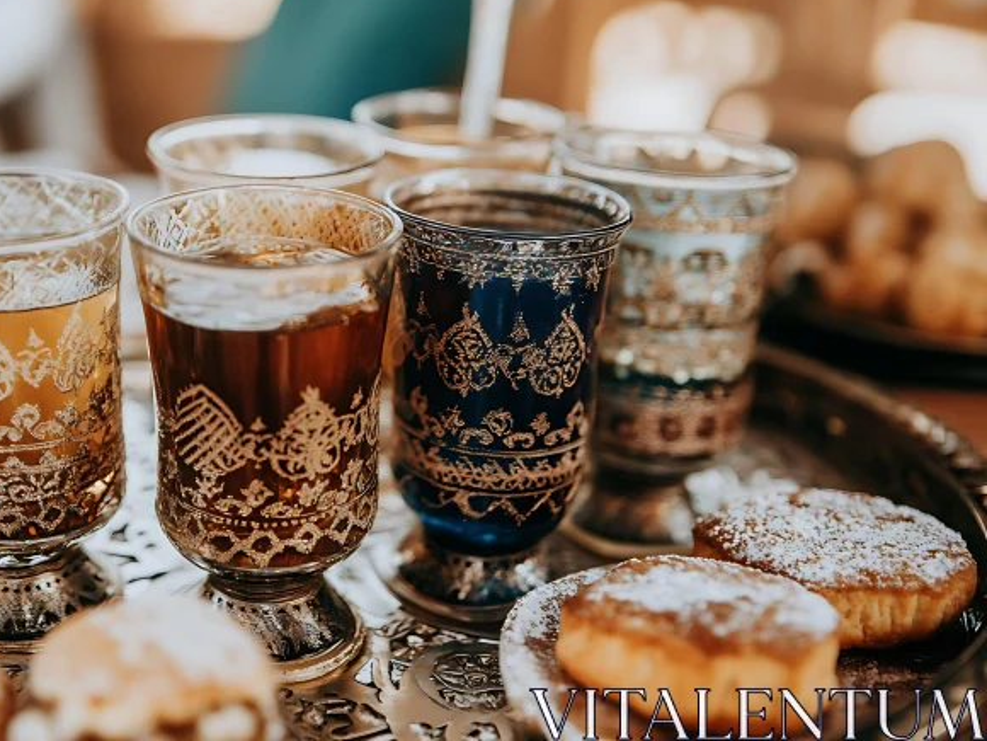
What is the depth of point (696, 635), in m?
0.364
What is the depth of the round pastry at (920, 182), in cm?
63.6
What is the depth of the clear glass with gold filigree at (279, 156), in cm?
49.7
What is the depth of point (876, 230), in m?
0.617
